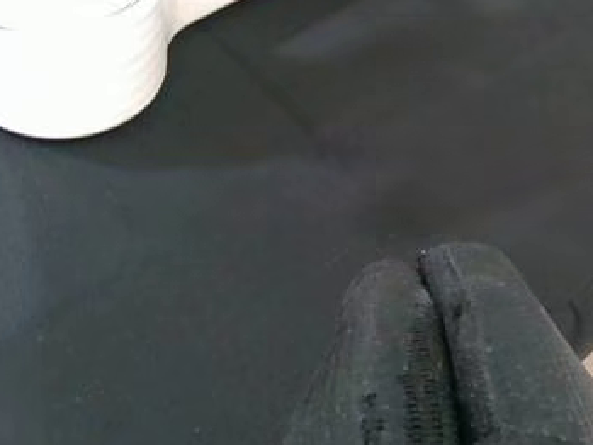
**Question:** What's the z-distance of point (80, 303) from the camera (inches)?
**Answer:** 8 inches.

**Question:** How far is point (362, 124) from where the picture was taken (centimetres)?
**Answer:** 22 centimetres.

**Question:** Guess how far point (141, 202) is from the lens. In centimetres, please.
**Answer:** 21 centimetres.

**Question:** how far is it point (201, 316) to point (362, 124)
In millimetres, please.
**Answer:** 76 millimetres.

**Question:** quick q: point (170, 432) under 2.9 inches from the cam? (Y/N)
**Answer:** N.

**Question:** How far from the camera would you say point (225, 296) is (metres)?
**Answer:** 0.20 metres.

